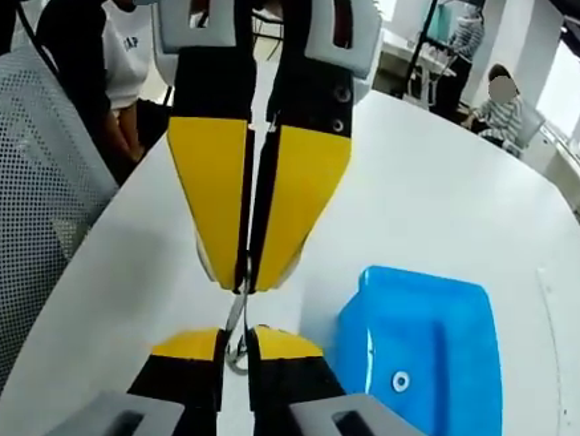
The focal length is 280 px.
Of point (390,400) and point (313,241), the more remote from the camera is point (313,241).
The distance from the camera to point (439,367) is 18.2 centimetres.
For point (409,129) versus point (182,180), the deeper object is point (409,129).
